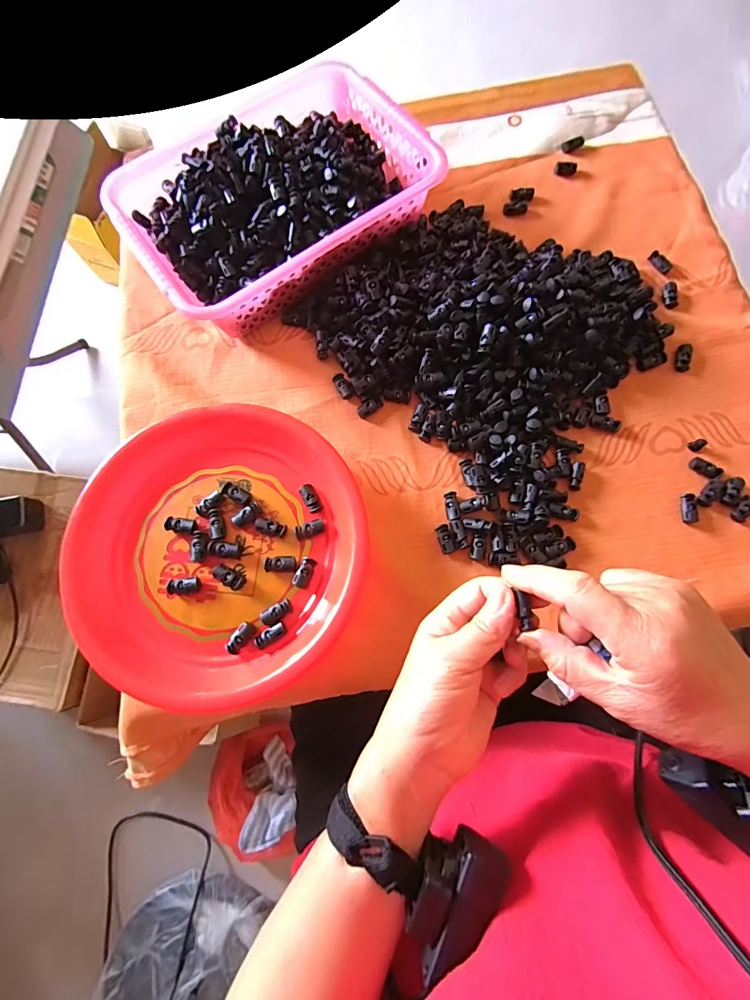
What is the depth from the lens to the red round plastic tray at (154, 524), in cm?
37.7
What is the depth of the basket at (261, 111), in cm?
44.9
